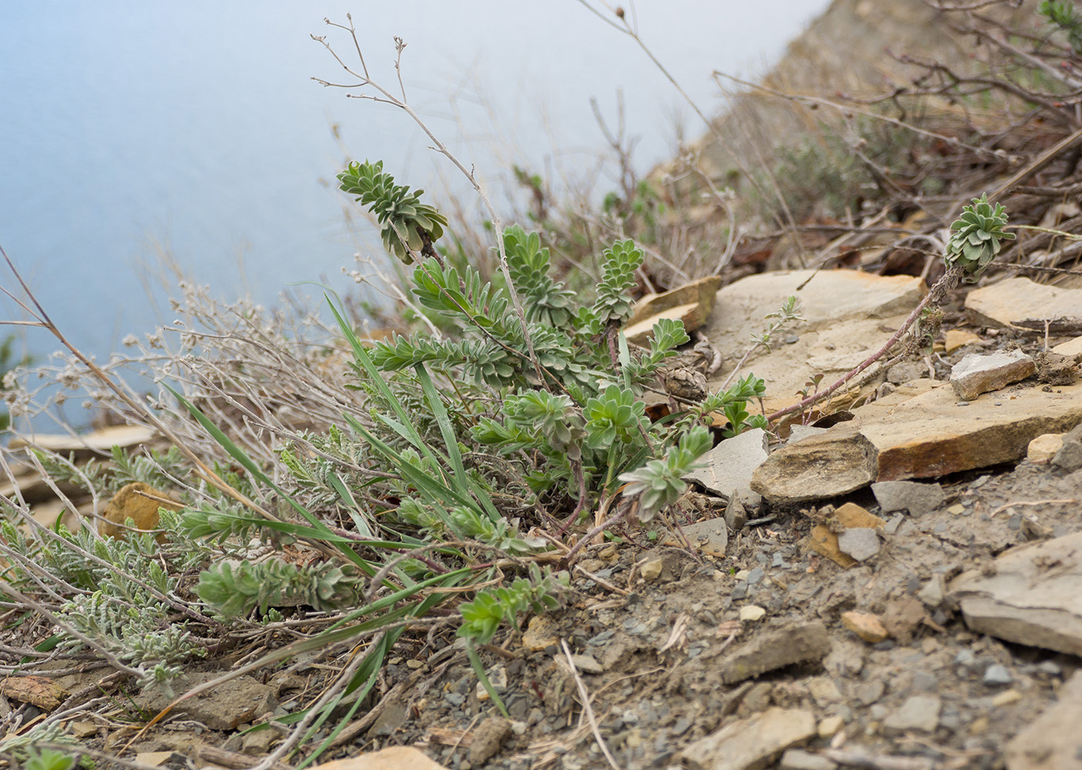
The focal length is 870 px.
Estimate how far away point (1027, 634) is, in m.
0.286
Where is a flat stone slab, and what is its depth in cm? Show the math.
Location: (825, 330)
Edge pixels: (714, 345), (922, 296)
Span in pixels = √((922 − 714)² + (345 − 296)²) = 214 px
Real span ≈ 14.4 cm
Depth = focal length × real span ÷ span in pixels = 870 × 14.4 ÷ 214 = 58.5 cm
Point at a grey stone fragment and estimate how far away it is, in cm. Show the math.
Location: (216, 701)
Edge pixels: (137, 700), (277, 701)
Span in pixels = √((277 − 137)² + (701 − 700)²) = 140 px
Real span ≈ 6.4 cm
Depth = focal length × real span ÷ span in pixels = 870 × 6.4 ÷ 140 = 39.8 cm
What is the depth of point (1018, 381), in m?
0.441
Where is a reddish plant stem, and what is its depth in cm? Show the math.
Location: (885, 348)
Edge pixels: (770, 421), (961, 274)
Span in pixels = √((961 − 770)² + (421 − 274)²) = 241 px
Real span ≈ 12.3 cm
Depth = focal length × real span ÷ span in pixels = 870 × 12.3 ÷ 241 = 44.4 cm
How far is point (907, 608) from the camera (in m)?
0.316
